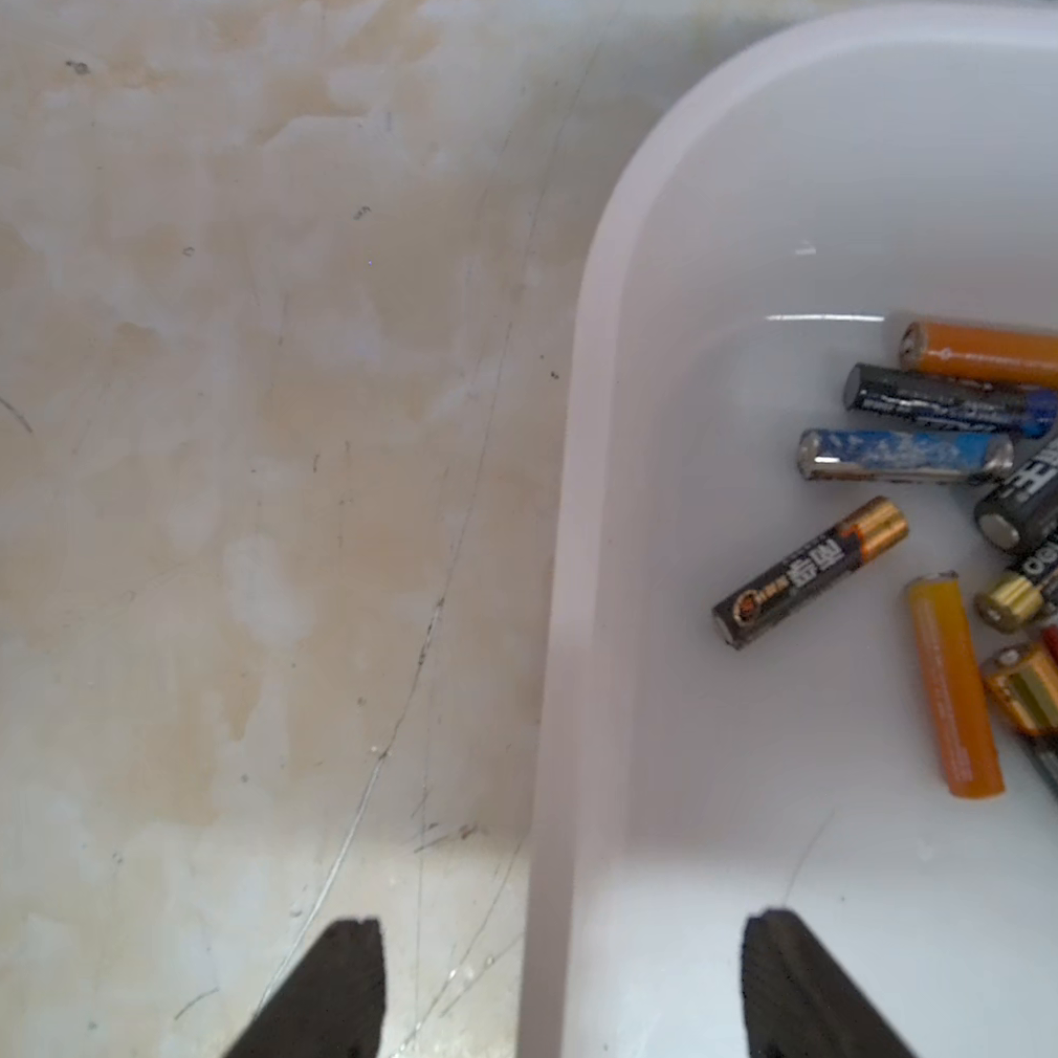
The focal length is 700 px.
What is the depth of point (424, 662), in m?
0.157
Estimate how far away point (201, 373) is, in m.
0.164
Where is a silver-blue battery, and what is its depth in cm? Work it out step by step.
Location: (837, 453)
Edges: (797, 453), (1014, 459)
Apparent size = sqrt((1014 - 797)^2 + (459 - 453)^2) = 217 px
Actual size ≈ 4.5 cm
Depth = focal length * actual size / apparent size = 700 * 4.5 / 217 = 14.5 cm
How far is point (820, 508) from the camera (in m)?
0.159
